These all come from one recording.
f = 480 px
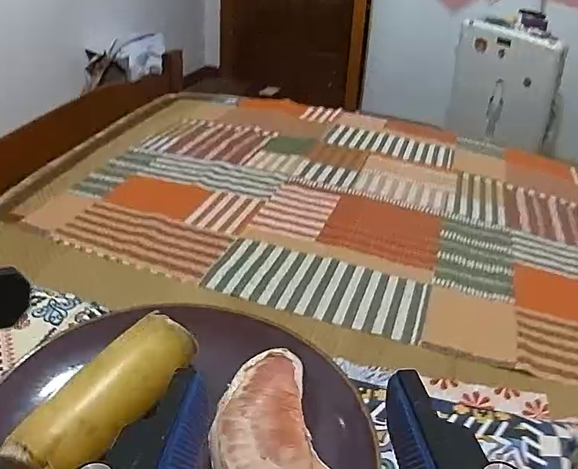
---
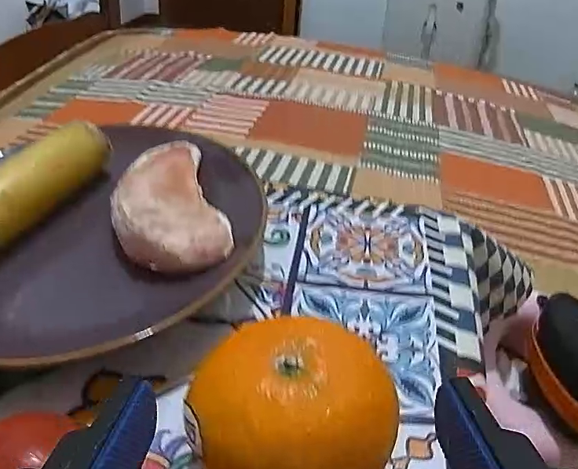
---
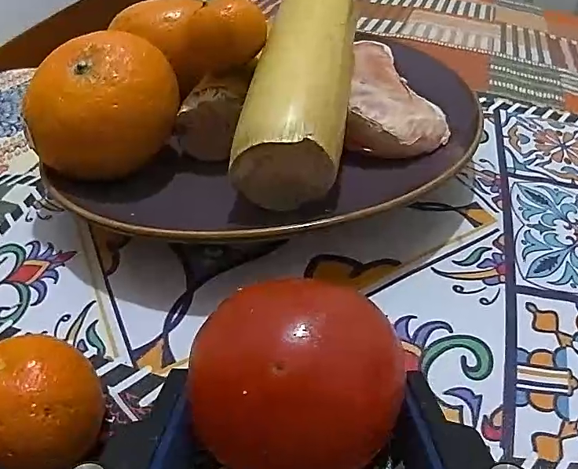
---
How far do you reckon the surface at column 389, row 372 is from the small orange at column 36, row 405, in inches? 3.1 in
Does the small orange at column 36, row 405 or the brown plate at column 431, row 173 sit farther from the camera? the brown plate
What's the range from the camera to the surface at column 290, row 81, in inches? 6.0 in
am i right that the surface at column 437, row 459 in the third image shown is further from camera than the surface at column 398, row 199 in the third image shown no
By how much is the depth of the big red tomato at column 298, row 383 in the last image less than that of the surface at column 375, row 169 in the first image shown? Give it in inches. 34.1 in
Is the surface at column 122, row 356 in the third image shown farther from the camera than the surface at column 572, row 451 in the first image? no
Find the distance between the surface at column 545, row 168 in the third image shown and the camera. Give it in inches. 7.9 in
